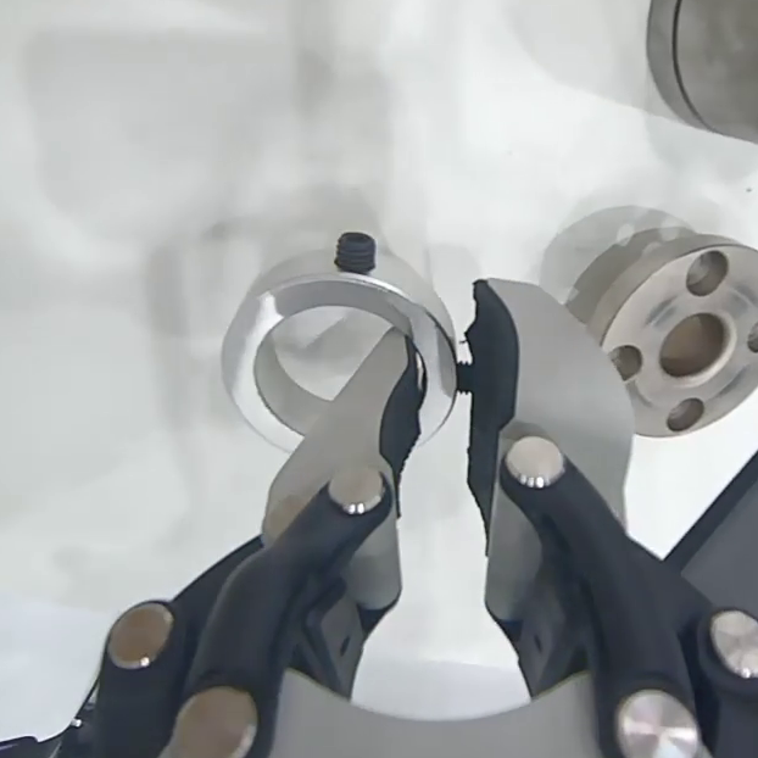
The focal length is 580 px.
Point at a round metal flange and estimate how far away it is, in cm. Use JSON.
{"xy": [689, 313], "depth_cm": 14.6}
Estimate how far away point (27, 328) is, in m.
0.128
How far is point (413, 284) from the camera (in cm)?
12.0
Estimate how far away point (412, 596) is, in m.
0.200
